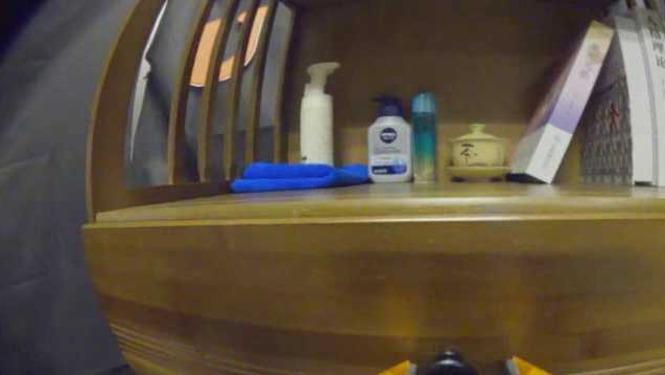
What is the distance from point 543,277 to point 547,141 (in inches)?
8.94

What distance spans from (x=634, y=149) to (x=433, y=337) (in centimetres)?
29.9

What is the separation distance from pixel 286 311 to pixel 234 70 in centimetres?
37.3

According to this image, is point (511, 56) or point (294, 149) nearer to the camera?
point (511, 56)

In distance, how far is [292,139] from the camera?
546mm

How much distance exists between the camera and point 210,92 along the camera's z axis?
364mm

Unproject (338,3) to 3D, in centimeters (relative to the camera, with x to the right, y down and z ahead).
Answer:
(-2.8, -36.6, 50.9)

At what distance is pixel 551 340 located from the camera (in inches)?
4.32

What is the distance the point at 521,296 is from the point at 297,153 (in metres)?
0.461

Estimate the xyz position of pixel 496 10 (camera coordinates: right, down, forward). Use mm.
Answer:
(220, -338, 425)

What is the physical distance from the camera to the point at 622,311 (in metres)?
0.097

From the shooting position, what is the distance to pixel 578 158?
1.229 feet

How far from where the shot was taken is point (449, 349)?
0.414 ft

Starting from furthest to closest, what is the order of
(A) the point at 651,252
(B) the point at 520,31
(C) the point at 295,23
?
1. (C) the point at 295,23
2. (B) the point at 520,31
3. (A) the point at 651,252

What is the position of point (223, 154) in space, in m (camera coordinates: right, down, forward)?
(-0.145, -0.050, 0.414)

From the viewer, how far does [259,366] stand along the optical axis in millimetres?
165

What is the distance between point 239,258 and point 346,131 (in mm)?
384

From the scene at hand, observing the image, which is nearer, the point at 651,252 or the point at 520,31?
the point at 651,252

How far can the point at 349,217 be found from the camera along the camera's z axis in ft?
0.473

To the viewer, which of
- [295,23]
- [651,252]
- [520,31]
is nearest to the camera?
[651,252]

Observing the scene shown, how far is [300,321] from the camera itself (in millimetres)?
153

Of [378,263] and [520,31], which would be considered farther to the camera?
[520,31]

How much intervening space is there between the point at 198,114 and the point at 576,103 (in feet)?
1.349
